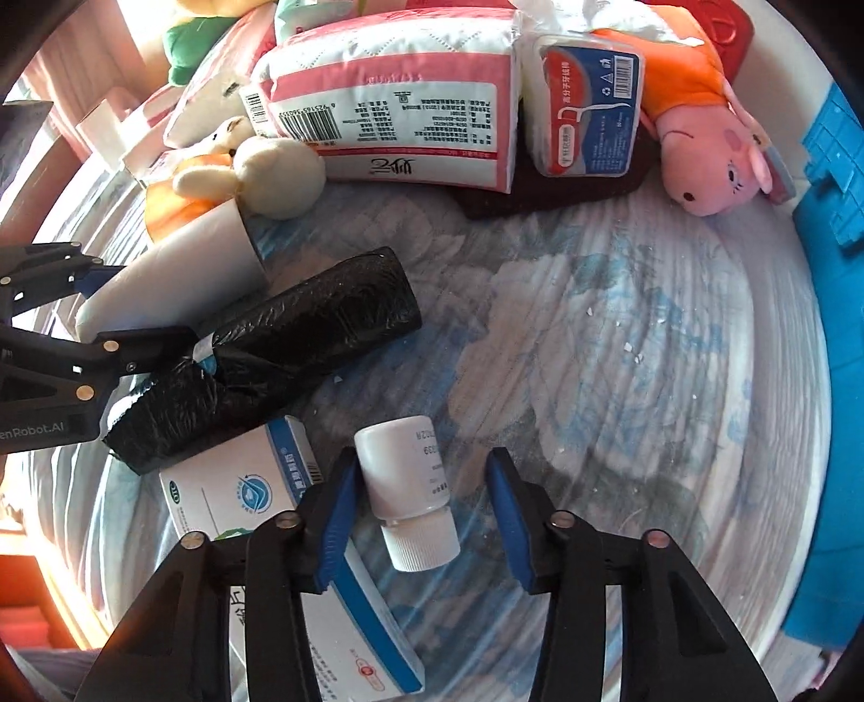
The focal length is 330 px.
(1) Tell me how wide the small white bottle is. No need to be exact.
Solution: about 26 millimeters
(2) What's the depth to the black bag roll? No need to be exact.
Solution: about 113 millimeters
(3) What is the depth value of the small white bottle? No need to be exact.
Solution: about 99 millimeters
